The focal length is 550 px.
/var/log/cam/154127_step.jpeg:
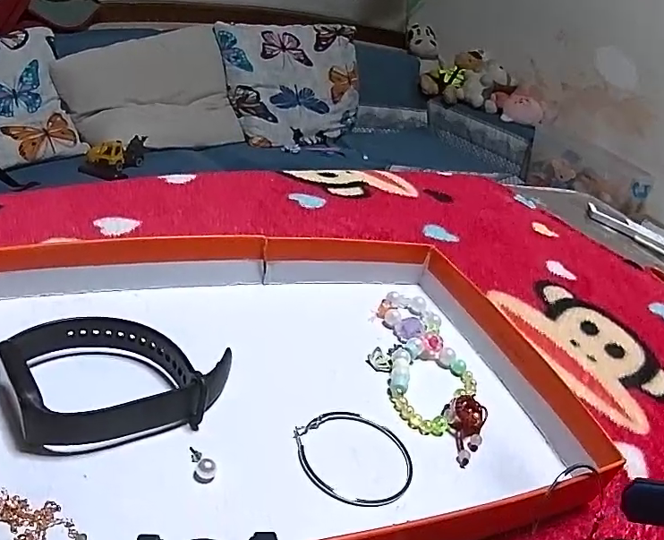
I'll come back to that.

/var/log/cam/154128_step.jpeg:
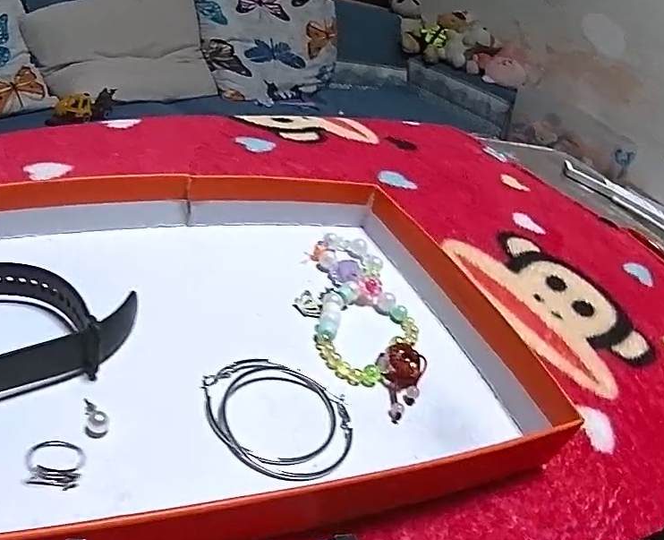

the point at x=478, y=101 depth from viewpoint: 2.1 meters.
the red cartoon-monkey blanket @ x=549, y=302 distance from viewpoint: 0.4 meters.
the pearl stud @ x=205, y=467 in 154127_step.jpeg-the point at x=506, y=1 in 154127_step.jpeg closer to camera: The pearl stud @ x=205, y=467 in 154127_step.jpeg.
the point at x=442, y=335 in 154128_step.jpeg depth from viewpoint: 0.3 meters.
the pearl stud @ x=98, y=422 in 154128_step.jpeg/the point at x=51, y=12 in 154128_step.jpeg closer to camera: The pearl stud @ x=98, y=422 in 154128_step.jpeg.
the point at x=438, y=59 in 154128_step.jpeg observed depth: 2.2 meters.
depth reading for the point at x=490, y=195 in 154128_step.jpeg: 0.5 meters.
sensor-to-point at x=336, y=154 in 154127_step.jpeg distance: 1.9 meters.
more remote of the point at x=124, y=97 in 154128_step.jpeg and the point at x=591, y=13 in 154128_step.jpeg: The point at x=591, y=13 in 154128_step.jpeg.
